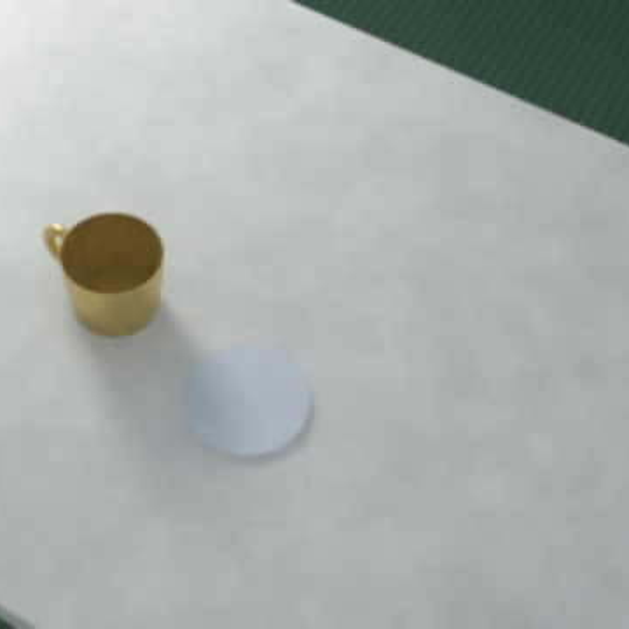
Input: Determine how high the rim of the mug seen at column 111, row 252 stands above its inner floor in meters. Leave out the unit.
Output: 0.063
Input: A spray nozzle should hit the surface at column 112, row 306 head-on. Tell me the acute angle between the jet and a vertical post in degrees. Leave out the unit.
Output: 85
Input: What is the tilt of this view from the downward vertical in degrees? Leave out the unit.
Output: 35
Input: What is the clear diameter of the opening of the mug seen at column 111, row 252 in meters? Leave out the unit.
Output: 0.080
